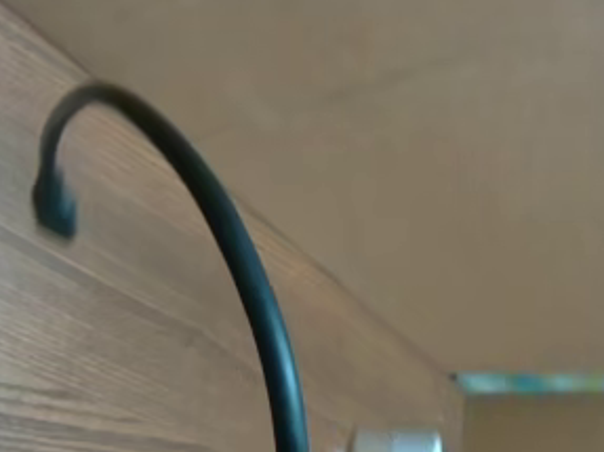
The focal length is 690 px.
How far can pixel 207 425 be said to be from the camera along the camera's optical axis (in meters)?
0.645

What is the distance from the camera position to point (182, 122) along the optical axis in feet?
2.102

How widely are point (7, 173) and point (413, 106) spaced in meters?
0.324

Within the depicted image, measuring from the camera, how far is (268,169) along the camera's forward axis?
68.5cm

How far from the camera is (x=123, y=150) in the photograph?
61.6 cm

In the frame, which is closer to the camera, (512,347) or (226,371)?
(226,371)

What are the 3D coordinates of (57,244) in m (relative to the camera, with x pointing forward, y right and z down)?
(0.543, -0.193, 0.015)

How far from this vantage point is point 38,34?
0.561 m

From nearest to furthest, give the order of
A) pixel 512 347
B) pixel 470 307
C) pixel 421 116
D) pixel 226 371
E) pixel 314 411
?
pixel 421 116, pixel 226 371, pixel 314 411, pixel 470 307, pixel 512 347

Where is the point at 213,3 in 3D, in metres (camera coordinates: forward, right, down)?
(0.508, -0.064, -0.162)

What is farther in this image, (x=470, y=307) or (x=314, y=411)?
(x=470, y=307)

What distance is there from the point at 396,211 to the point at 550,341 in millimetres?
376

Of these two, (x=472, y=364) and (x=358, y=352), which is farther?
(x=472, y=364)

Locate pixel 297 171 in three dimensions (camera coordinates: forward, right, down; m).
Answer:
(0.681, -0.004, -0.053)

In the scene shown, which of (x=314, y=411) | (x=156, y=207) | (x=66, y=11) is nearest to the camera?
(x=66, y=11)

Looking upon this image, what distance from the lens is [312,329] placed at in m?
0.816

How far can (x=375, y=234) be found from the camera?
759 mm

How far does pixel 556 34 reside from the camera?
18.95 inches

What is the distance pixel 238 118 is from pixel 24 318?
0.824 feet

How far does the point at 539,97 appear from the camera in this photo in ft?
1.760

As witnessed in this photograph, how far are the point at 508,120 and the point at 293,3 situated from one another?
20.3 centimetres

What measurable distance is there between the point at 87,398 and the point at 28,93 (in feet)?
0.807

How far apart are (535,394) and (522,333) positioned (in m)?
0.234
